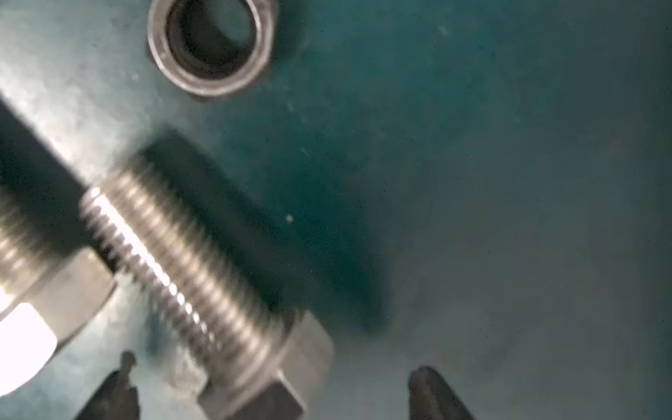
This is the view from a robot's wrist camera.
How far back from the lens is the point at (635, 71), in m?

0.11

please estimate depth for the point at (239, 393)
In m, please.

0.09

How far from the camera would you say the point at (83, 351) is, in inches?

4

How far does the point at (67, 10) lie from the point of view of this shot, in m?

0.08

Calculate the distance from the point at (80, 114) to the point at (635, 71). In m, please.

0.11

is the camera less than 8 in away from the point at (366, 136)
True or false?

true

